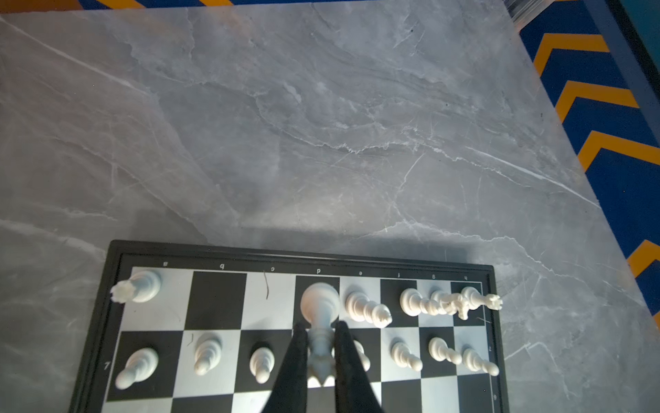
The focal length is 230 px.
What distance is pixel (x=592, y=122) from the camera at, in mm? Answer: approximately 373 mm
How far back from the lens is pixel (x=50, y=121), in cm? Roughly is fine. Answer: approximately 16 cm
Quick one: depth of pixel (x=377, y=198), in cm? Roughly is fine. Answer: approximately 23 cm
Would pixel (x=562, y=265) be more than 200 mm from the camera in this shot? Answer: yes
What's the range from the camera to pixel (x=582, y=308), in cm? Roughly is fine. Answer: approximately 29 cm
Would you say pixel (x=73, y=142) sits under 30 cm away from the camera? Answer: yes
